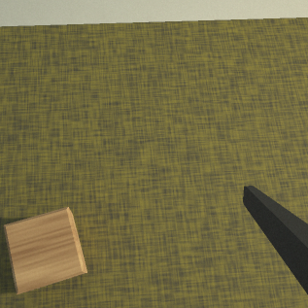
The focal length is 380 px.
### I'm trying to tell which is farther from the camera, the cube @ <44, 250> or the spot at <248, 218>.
spot at <248, 218>

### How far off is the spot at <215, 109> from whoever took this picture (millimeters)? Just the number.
285

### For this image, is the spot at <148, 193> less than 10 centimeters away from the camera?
no

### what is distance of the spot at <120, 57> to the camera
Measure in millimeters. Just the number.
288

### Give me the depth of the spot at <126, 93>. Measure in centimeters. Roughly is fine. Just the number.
28

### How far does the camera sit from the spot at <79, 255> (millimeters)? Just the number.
206

